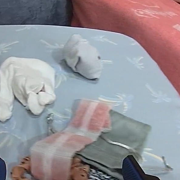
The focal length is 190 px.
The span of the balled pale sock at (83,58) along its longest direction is 6.8 cm.
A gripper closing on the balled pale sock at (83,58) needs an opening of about 4.7 cm.
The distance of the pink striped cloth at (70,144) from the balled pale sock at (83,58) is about 13.0 cm.
